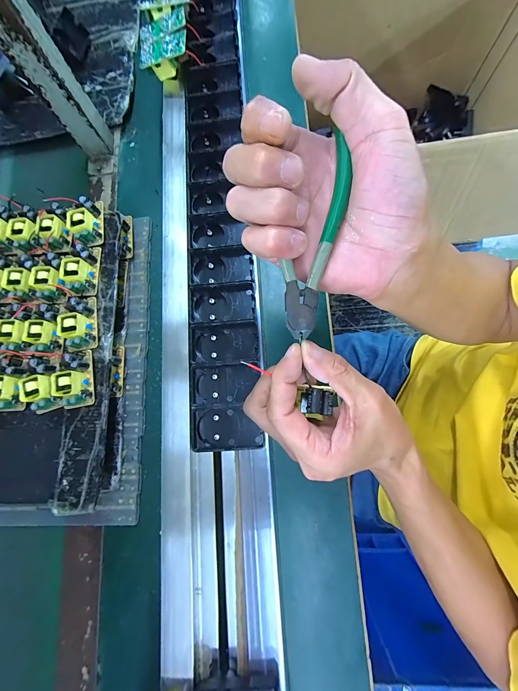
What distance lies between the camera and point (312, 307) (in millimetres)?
185

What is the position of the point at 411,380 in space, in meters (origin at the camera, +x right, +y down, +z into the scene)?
(0.231, 0.053, 0.430)

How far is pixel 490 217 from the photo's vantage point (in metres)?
0.537

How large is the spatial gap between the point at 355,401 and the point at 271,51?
61.9 cm

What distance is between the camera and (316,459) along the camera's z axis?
0.613ft

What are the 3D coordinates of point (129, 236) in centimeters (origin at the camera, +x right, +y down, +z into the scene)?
(-17.8, -15.0, 39.1)

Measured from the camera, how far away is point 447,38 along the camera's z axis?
2.022 feet

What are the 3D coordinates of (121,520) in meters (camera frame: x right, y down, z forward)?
(-0.160, 0.203, 0.330)

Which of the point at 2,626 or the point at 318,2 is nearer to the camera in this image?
the point at 2,626

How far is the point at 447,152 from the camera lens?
441 millimetres

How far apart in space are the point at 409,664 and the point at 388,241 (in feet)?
1.593

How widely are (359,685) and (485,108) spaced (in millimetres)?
1126

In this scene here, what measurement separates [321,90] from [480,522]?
15.78 inches

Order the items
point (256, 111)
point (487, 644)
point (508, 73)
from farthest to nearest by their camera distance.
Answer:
point (508, 73)
point (487, 644)
point (256, 111)

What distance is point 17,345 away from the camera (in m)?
0.330

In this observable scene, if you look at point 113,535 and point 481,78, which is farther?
point 481,78

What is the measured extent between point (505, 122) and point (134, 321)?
0.986 meters

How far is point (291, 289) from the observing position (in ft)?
0.603

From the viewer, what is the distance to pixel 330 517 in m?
0.333

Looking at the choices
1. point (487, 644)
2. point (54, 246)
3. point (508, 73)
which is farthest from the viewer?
point (508, 73)

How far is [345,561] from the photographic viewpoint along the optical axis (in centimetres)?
31.8

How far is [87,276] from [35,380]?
133 mm

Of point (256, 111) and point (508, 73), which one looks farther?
point (508, 73)
